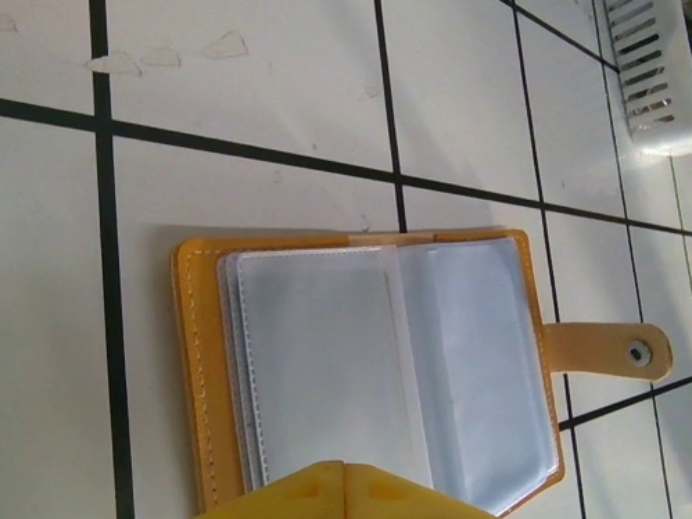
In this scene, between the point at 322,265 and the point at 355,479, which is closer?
the point at 355,479

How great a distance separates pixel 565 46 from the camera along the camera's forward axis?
0.308 metres

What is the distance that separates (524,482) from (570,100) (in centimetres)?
20.3

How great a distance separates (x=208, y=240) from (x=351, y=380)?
0.054m

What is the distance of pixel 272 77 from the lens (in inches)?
6.40

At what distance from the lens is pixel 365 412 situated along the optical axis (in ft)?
0.496

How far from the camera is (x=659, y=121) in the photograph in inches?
12.92

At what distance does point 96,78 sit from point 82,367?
66 millimetres

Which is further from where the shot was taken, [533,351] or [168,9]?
[533,351]

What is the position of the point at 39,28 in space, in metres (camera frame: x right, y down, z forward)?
(-0.067, -0.050, 0.120)

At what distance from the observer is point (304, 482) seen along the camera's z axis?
0.081 meters

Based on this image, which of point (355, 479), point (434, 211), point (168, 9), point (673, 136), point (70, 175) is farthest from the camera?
point (673, 136)

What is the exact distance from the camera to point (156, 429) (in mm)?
120

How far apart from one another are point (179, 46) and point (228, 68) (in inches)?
0.57

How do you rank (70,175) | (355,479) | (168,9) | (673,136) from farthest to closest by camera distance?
(673,136), (168,9), (70,175), (355,479)

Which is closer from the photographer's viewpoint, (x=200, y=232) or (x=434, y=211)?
(x=200, y=232)

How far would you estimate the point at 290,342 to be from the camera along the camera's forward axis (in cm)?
13.8

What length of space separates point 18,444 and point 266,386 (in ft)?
0.175

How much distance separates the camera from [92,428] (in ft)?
0.366

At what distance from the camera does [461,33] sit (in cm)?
23.7

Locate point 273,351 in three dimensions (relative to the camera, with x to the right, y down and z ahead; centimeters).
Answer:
(-1.8, 2.3, 13.4)

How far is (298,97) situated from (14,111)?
3.13 inches

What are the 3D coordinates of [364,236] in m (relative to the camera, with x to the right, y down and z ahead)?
(0.006, -0.007, 0.173)
